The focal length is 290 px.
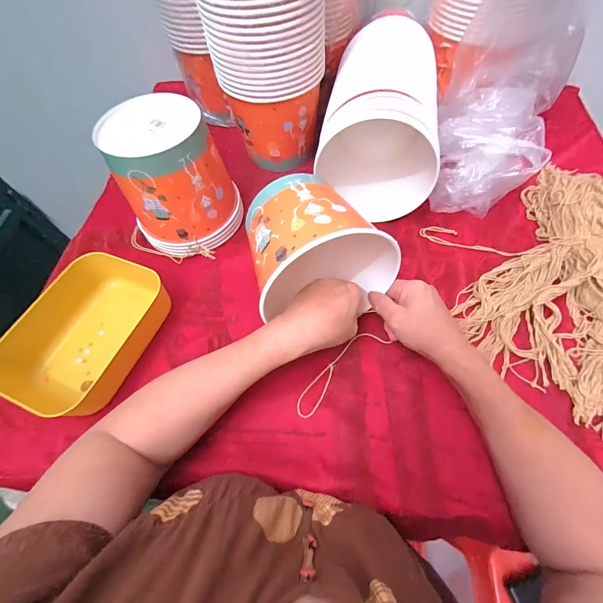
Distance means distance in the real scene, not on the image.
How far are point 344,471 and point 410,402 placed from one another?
0.11 metres

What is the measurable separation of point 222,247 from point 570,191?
0.52m

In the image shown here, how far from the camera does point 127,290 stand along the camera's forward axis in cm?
42.8

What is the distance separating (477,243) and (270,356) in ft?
1.21

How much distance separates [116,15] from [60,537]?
31.20 inches

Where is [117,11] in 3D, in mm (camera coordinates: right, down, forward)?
(-342, -538, 543)

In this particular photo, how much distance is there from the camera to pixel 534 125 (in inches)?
15.26

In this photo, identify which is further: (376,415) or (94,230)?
(94,230)

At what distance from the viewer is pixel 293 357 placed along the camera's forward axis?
0.939 ft

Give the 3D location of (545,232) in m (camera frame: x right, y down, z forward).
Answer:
(0.366, -0.103, 0.439)

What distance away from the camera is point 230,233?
466 mm

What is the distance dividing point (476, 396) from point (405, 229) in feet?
0.88

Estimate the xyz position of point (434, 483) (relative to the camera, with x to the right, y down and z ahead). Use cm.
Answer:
(13.8, 18.8, 30.3)

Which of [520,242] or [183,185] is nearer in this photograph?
[183,185]

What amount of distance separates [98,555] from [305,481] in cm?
18.3

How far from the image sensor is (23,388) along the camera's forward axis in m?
0.36

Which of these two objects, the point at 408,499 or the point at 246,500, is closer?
the point at 246,500

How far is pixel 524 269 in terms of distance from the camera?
1.337 ft

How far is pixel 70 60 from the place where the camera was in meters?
0.48

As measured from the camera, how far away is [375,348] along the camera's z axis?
372 millimetres

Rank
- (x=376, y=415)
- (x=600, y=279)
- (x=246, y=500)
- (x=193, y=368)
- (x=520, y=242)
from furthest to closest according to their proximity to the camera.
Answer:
1. (x=520, y=242)
2. (x=600, y=279)
3. (x=376, y=415)
4. (x=193, y=368)
5. (x=246, y=500)

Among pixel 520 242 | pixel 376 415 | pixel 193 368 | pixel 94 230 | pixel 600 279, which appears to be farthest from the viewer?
pixel 94 230

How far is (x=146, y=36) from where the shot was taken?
1.996 feet
